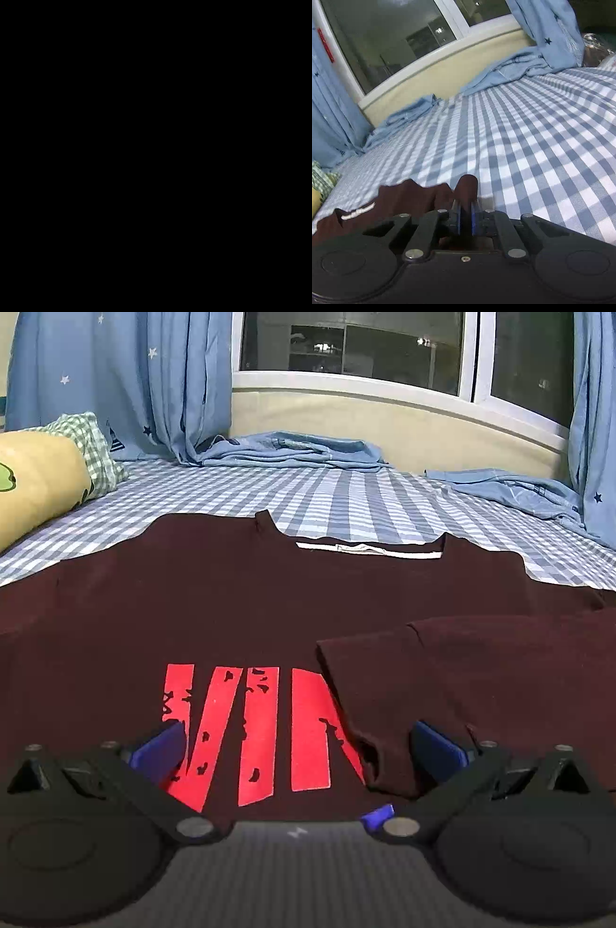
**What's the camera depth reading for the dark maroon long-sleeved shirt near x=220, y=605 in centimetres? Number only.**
22.9

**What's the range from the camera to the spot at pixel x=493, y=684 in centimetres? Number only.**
17.5

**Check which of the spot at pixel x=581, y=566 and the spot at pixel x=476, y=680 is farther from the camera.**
spot at pixel x=581, y=566

